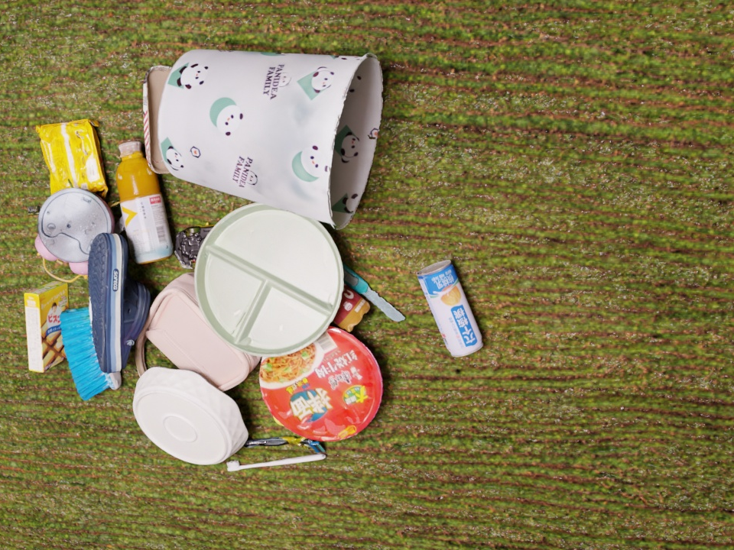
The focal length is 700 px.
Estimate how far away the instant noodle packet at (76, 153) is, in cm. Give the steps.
Opposite edges: (87, 119), (102, 197)
Actual size ≈ 13.0 cm
Size in pixels = √((102 - 87)² + (197 - 119)²) = 79 px
Depth = focal length × actual size / size in pixels = 700 × 13.0 / 79 = 115.2 cm
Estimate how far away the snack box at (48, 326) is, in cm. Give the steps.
Opposite edges: (45, 284), (48, 369)
Actual size ≈ 14.6 cm
Size in pixels = √((48 - 45)² + (369 - 284)²) = 85 px
Depth = focal length × actual size / size in pixels = 700 × 14.6 / 85 = 120.2 cm
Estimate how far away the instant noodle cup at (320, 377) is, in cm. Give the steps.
Opposite edges: (259, 383), (382, 383)
Actual size ≈ 19.3 cm
Size in pixels = 382 - 259 = 123 px
Depth = focal length × actual size / size in pixels = 700 × 19.3 / 123 = 109.8 cm
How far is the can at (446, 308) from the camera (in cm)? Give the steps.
Opposite edges: (433, 263), (469, 354)
Actual size ≈ 14.3 cm
Size in pixels = √((469 - 433)² + (354 - 263)²) = 98 px
Depth = focal length × actual size / size in pixels = 700 × 14.3 / 98 = 102.1 cm
